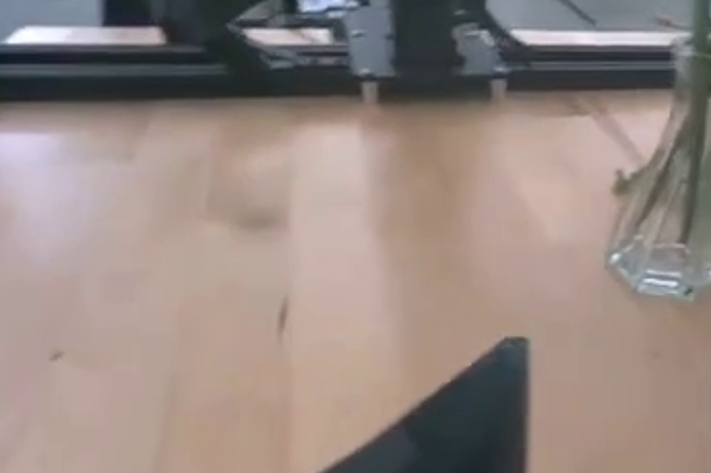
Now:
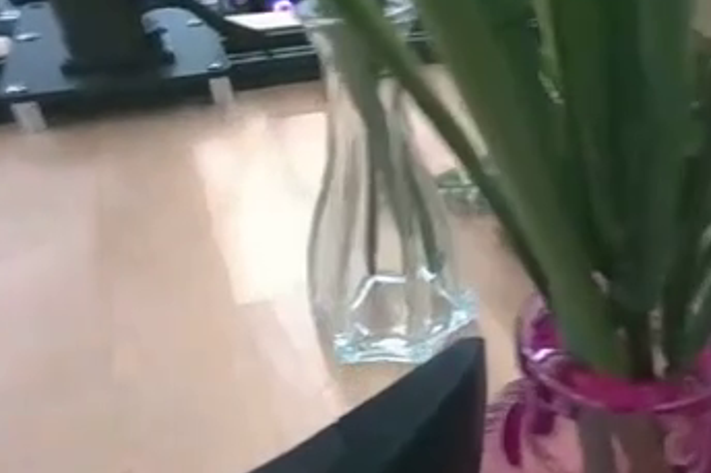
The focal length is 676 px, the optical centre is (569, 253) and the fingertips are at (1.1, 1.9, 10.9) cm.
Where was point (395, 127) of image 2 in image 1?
[710, 134]
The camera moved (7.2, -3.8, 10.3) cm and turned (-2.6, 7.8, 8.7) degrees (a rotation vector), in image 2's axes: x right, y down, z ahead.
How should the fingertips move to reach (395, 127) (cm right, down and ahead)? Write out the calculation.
Match in image 1: (710, 134)
Lens distortion: small
Without the rotation = (710, 134) rotated by (2.6, -7.8, -8.7) degrees = (596, 92)
Shift in x = 596 − 395 = 201 px
Pixels from centre = 596 − 569 = 27 px
Depth = (focal length × move right − pixels from centre × move ahead) ÷ shift = (676 × 7.2 − 27 × 10.3) ÷ 201 = (4867.2 − 278.1) ÷ 201 = 4589.1 ÷ 201 = 22.8 cm
Right of the camera = (x − centre x) × depth ÷ focal length = (395 − 569) × 22.8 ÷ 676 = -5.9 cm
Down from the camera = (y − centre y) × depth ÷ focal length = (127 − 253) × 22.8 ÷ 676 = -4.2 cm
From the fingertips = (right, down, depth) − fingertips = (-5.9, -4.2, 22.8) − (1.1, 1.9, 10.9) = (-7.0, -6.1, 11.9) cm
Between the fingers? no
